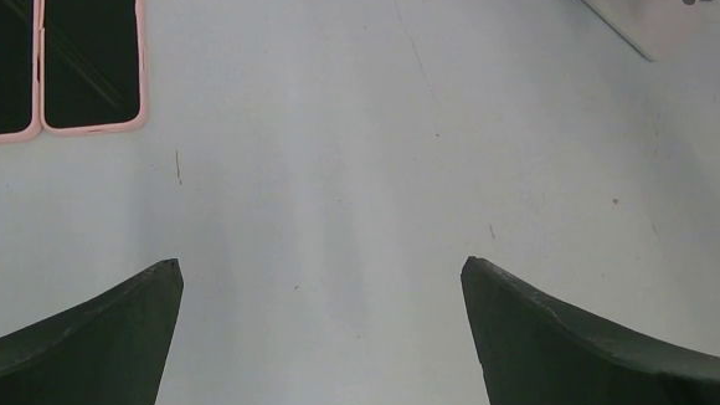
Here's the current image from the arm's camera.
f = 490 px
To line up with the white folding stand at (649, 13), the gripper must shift right.
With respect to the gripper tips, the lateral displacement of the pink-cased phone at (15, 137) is 22 cm left.
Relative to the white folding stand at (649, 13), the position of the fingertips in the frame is lower.
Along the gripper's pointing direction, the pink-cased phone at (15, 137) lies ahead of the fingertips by 18 cm.
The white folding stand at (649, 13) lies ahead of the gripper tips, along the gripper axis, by 31 cm.
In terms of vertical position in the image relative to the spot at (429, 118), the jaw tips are further down.
